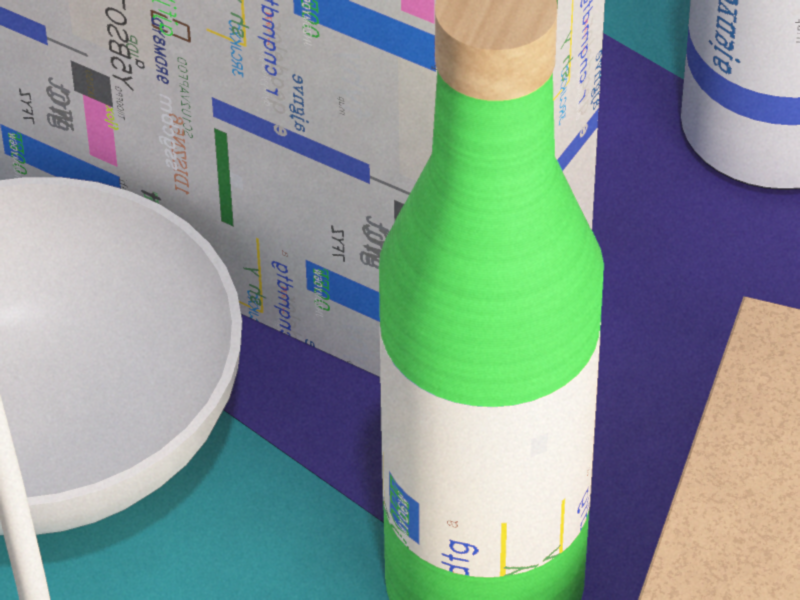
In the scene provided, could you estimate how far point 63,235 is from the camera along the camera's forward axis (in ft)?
3.188

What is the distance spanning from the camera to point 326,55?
0.872 meters

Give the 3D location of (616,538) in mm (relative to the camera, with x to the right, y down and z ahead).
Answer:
(66, 72, 922)

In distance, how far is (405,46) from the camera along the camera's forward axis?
0.851 metres

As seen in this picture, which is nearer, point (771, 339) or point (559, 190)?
point (559, 190)

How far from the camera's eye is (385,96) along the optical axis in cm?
87.0

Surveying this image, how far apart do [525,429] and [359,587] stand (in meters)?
0.118

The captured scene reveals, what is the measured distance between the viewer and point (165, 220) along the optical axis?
95.2 centimetres

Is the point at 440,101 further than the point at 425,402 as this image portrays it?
No

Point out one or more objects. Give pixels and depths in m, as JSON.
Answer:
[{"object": "bottle", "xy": [489, 330], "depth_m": 0.787}]

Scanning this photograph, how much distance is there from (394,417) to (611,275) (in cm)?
17.9

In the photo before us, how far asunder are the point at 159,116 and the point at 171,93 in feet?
0.045

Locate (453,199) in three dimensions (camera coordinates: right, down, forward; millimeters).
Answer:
(14, -26, 773)

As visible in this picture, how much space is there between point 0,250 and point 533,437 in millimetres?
230

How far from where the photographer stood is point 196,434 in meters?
0.895

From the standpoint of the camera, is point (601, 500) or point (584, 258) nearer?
point (584, 258)

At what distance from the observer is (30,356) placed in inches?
38.09

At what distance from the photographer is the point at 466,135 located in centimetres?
75.5
